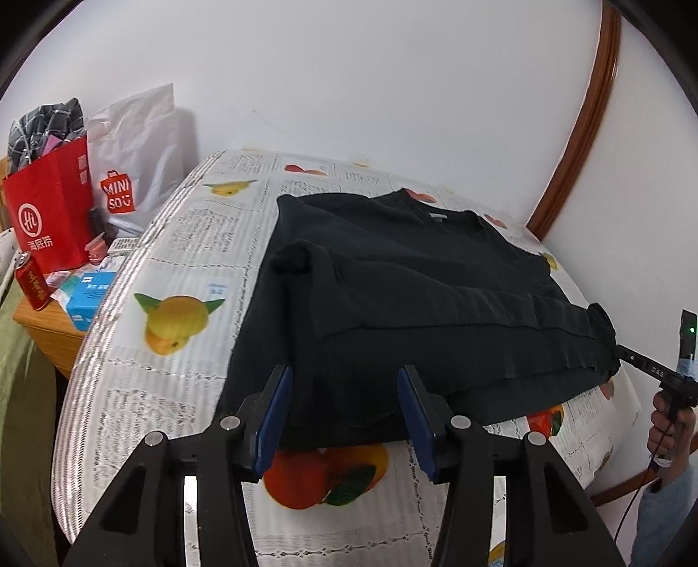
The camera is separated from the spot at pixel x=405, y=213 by 378 millimeters.
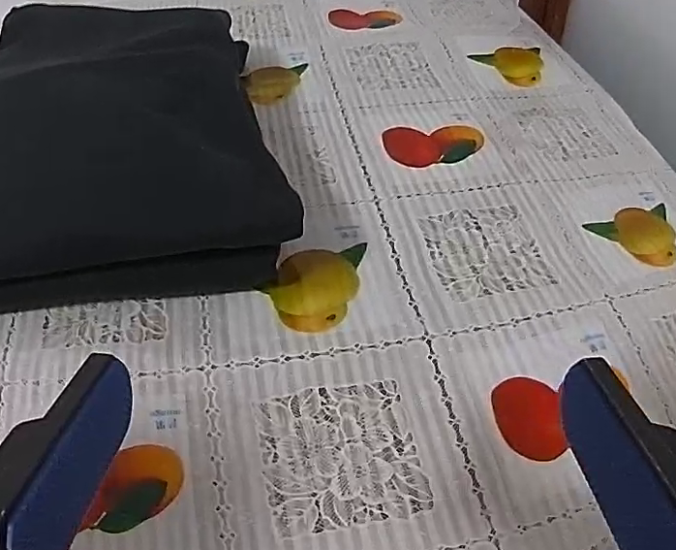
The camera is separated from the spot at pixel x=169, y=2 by 665 millimeters.
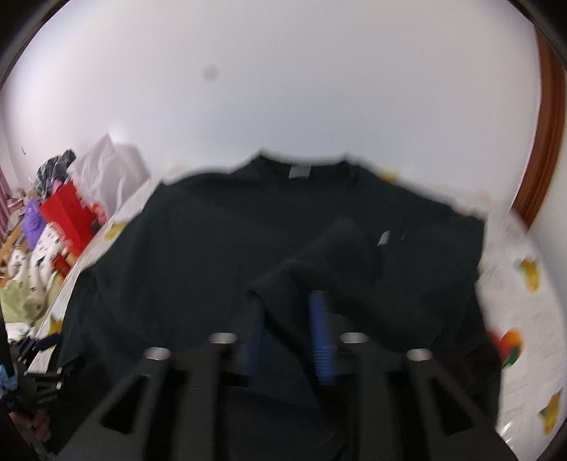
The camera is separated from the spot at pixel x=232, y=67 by 304 millimeters.
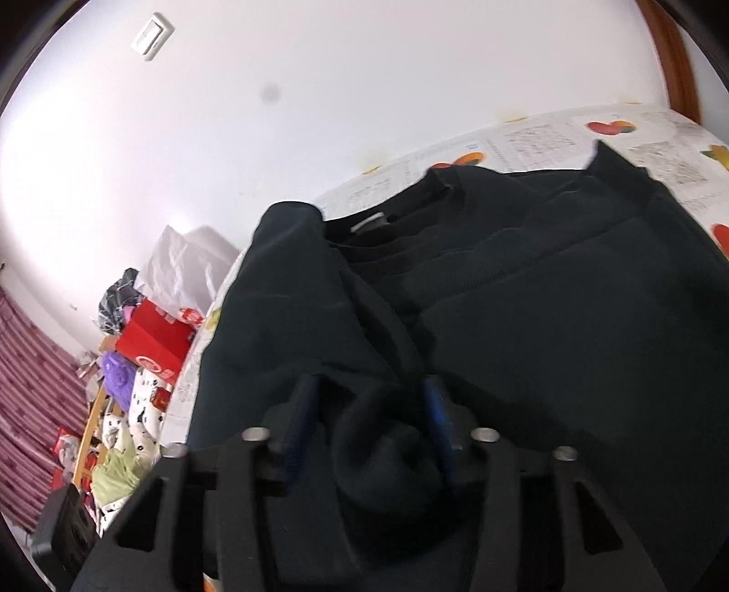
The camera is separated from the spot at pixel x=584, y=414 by 85 millimeters.
